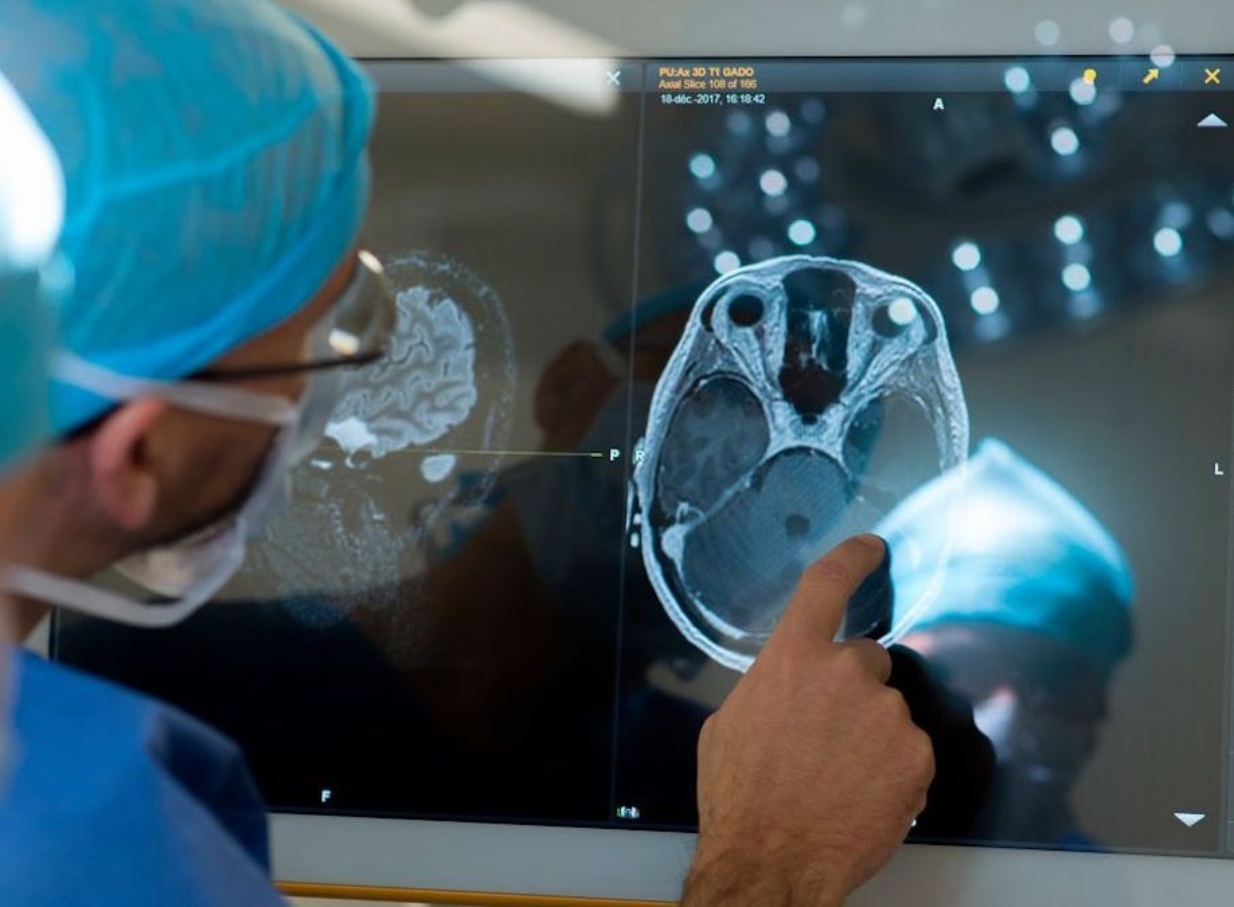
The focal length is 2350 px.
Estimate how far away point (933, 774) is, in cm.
151.9
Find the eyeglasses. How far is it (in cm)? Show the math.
Position in the image: (339, 329)
Opposite edges: (199, 380), (393, 294)
Apparent span = √((393 − 199)² + (380 − 294)²) = 212 px
Physical span ≈ 12.0 cm
Distance from the camera = focal length × physical span ÷ apparent span = 2350 × 12.0 ÷ 212 = 133.0 cm
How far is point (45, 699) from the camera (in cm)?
120.5
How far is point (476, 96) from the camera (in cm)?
162.5
